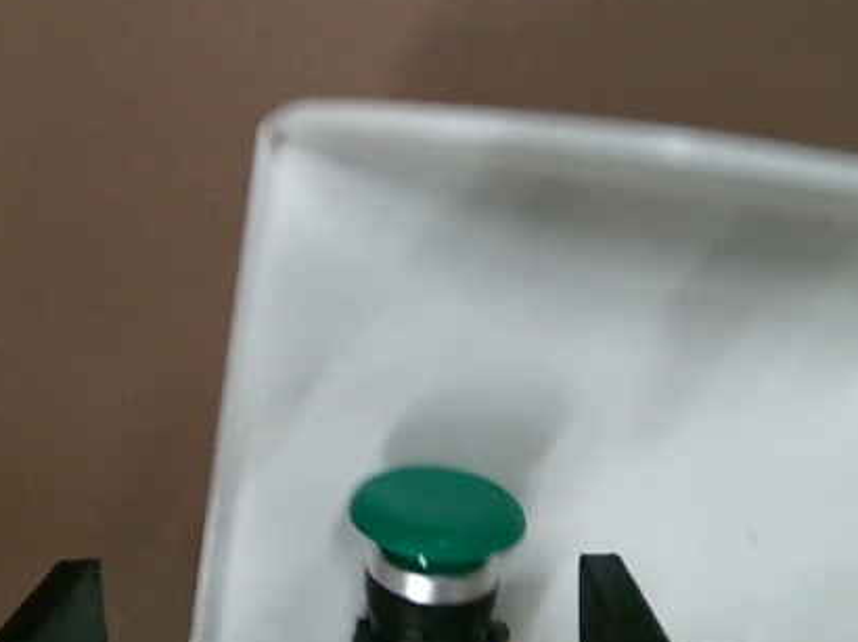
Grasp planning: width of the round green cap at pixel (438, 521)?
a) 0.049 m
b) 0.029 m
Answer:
a
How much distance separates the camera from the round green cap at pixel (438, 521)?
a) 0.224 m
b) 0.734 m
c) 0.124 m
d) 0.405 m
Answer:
a
